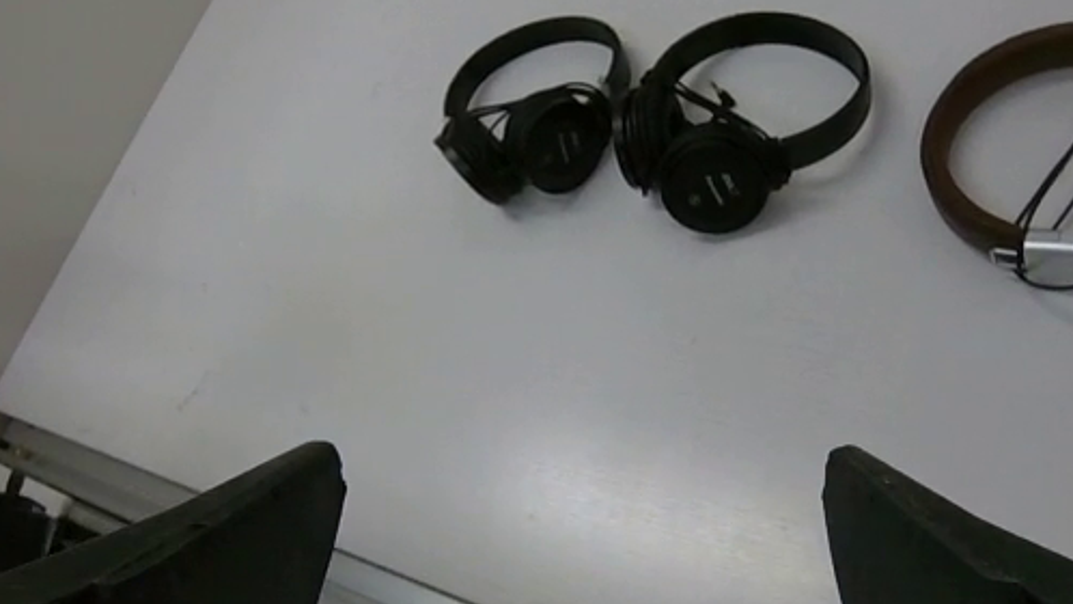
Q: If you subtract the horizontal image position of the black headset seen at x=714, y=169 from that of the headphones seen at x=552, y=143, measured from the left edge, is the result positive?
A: No.
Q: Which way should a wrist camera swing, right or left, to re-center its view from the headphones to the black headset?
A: Right.
